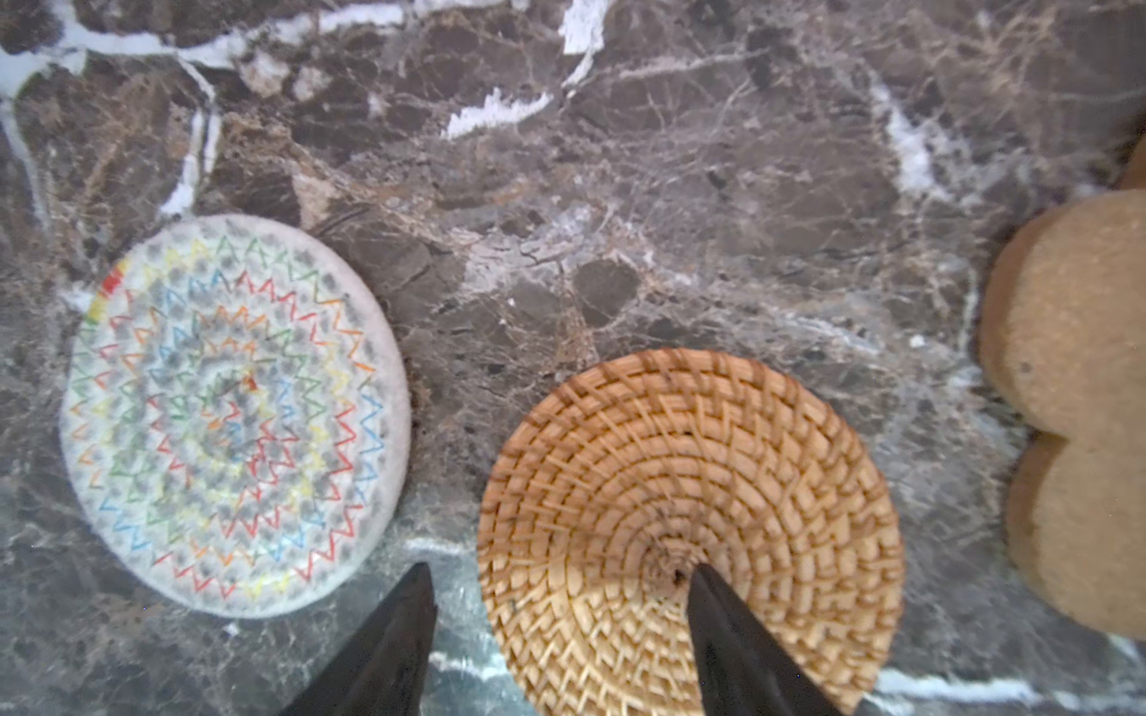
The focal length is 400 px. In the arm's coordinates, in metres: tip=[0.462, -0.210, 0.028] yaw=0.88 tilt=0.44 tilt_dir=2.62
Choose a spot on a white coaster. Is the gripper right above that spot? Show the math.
White coaster: at (236, 409)
Spot straight below the gripper: (558, 563)
Error right in the picture ≈ -0.089 m
Error up in the picture ≈ 0.037 m
Picture right, in the arm's axes = (cos(yaw), sin(yaw)) = (cos(0.88), sin(0.88)) = (0.637, 0.771)
Picture up, in the arm's axes = (-sin(yaw), cos(yaw)) = (-0.771, 0.637)
Move = error right * picture right + error up * picture up = -0.089 * (0.637, 0.771) + 0.037 * (-0.771, 0.637) = (-0.085, -0.045) m
Target = tip + move = (0.462, -0.210) + (-0.085, -0.045) = (0.377, -0.255) m
Distance to move = sqrt((-0.085)^2 + (-0.045)^2) = 0.096 m
Lined up (within 0.02 m)? 0.096 >= 0.02, so no
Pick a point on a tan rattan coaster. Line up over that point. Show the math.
Tan rattan coaster: at (682, 458)
Spot straight below the gripper: (558, 563)
Error right in the picture ≈ 0.032 m
Error up in the picture ≈ 0.026 m
Picture right, in the arm's axes = (cos(yaw), sin(yaw)) = (cos(0.88), sin(0.88)) = (0.637, 0.771)
Picture up, in the arm's axes = (-sin(yaw), cos(yaw)) = (-0.771, 0.637)
Move = error right * picture right + error up * picture up = 0.032 * (0.637, 0.771) + 0.026 * (-0.771, 0.637) = (0.000, 0.041) m
Target = tip + move = (0.462, -0.210) + (0.000, 0.041) = (0.462, -0.169) m
Distance to move = sqrt(0.000^2 + 0.041^2) = 0.041 m
Lined up already (within 0.02 m)? 0.041 >= 0.02, so no
